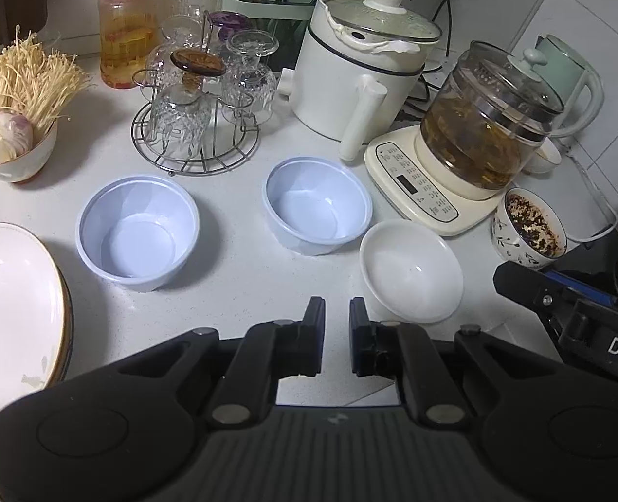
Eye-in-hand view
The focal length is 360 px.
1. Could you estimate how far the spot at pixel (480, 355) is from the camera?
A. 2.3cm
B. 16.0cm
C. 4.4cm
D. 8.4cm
D.
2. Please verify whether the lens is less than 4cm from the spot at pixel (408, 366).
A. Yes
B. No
B.
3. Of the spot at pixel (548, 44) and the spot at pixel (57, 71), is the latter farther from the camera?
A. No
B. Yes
A.
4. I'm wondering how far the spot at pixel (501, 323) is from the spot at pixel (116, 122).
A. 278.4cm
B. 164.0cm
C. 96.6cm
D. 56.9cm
D.
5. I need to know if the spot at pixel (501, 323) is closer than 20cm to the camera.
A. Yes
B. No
B.
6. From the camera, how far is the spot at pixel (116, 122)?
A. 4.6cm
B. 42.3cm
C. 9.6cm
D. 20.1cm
B.
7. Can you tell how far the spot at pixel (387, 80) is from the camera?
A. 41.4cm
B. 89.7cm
A.
